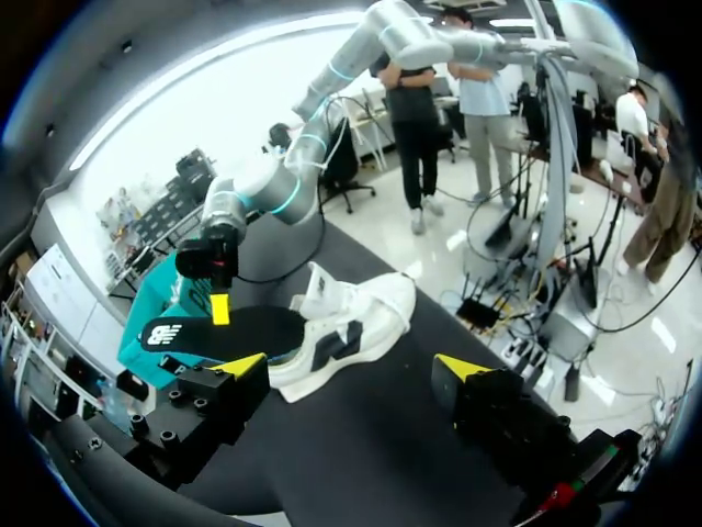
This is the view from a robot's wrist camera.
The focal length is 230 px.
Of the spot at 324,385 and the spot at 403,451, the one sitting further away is the spot at 324,385.
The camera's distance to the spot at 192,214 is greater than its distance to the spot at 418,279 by 32.2 in.
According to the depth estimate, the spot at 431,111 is 47.0 in from the camera.
